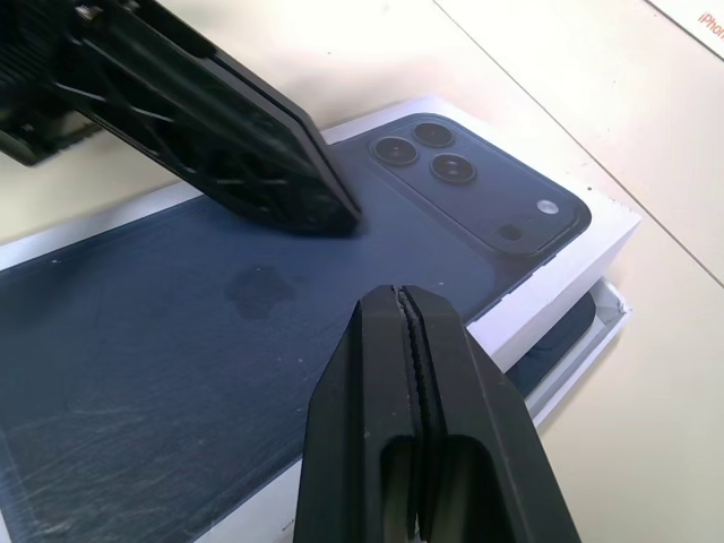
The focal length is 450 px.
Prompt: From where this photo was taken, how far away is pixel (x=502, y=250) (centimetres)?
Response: 13.0

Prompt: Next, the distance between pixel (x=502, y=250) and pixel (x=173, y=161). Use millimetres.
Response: 95

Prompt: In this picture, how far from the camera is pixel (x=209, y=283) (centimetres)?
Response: 11.3

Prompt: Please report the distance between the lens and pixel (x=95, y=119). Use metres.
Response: 0.108

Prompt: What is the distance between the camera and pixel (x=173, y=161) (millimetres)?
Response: 118

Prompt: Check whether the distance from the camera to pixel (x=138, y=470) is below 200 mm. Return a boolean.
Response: True

